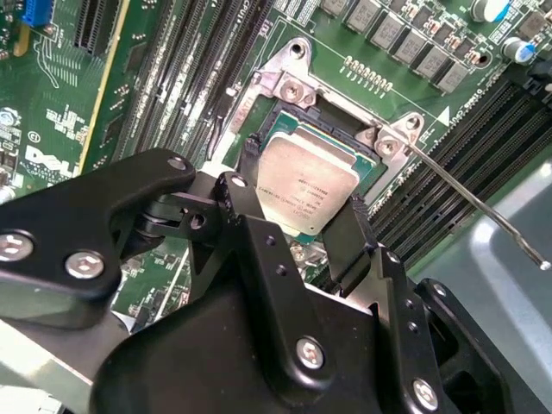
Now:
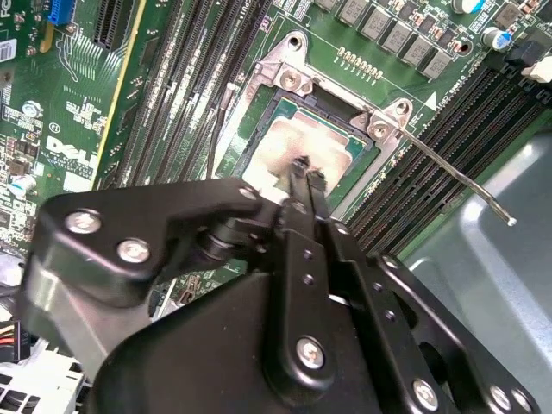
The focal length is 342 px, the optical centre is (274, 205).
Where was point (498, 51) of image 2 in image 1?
[520, 64]
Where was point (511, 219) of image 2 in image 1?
[543, 262]
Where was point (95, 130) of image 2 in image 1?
[78, 140]
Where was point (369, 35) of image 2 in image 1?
[379, 44]
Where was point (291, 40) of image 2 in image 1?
[294, 48]
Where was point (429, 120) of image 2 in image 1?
[441, 136]
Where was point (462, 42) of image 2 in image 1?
[481, 53]
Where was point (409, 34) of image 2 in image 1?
[423, 44]
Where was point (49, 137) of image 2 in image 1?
[28, 147]
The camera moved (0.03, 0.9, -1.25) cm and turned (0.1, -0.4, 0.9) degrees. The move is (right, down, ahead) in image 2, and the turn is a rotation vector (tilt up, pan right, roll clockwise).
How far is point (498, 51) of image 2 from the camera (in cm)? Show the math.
Match in image 1: (520, 64)
Lens distortion: small
Without the rotation = (520, 64) rotated by (-0.1, 0.4, -0.9) degrees = (521, 60)
Shift in x = 521 - 498 = 23 px
Pixels from centre = 521 - 274 = 247 px
Depth = (focal length × move right - pixels from centre × move ahead) / shift = (342 × 0.03 - 247 × (-1.25)) / 23 = (10.26 - (-308.75)) / 23 = 319.01 / 23 = 13.9 cm
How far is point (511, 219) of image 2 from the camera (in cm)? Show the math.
Match in image 1: (543, 262)
Lens distortion: small
Without the rotation = (543, 262) rotated by (-0.1, 0.4, -0.9) degrees = (548, 259)
Shift in y = 259 - 219 = 40 px
Pixels from centre = 259 - 205 = 54 px
Depth = (focal length × move down - pixels from centre × move ahead) / shift = (342 × 0.9 - 54 × (-1.25)) / 40 = (307.8 - (-67.5)) / 40 = 375.3 / 40 = 9.4 cm
